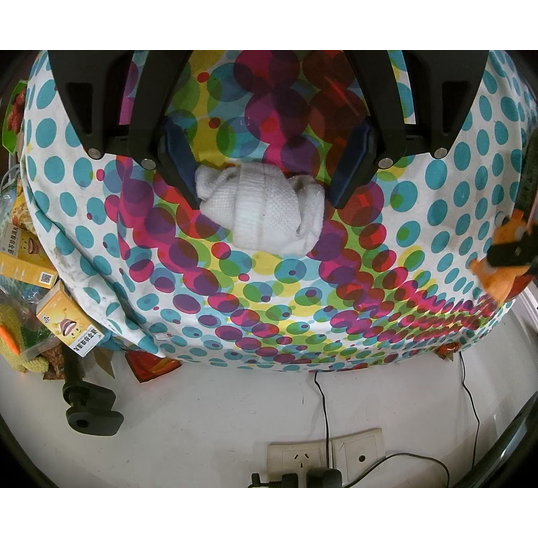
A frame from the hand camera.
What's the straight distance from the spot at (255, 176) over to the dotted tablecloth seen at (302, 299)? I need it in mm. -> 120
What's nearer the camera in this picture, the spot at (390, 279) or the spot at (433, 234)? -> spot at (433, 234)
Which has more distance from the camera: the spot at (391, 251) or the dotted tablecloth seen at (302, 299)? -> dotted tablecloth seen at (302, 299)
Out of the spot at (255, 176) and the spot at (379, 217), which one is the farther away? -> spot at (379, 217)
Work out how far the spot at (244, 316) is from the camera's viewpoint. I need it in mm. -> 193
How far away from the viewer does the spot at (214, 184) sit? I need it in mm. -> 94
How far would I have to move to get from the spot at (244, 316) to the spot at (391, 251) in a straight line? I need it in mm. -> 146
